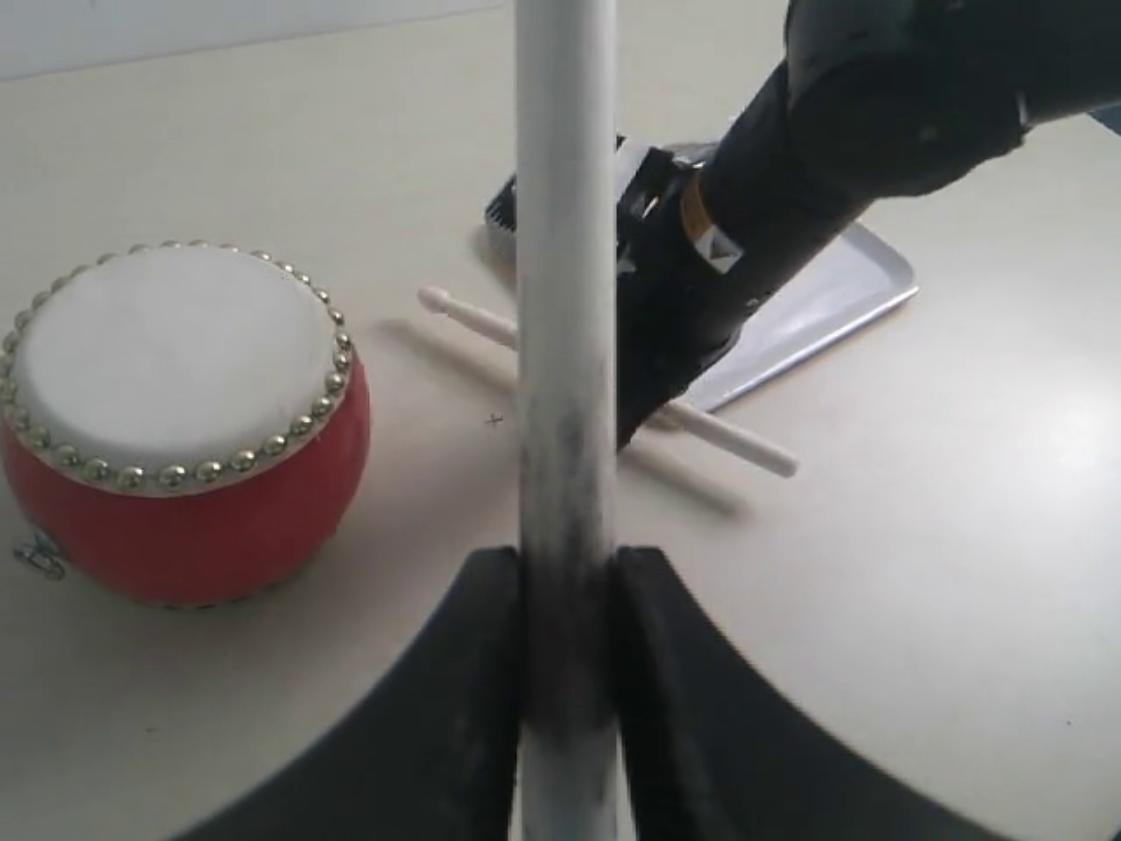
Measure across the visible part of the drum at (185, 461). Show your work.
Physical span ≈ 14.3 cm
Endpoints: (185, 246), (185, 605)
Span in pixels = 605 − 246 = 359 px
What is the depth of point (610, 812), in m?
0.108
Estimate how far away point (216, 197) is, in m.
0.538
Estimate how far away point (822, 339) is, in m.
0.547
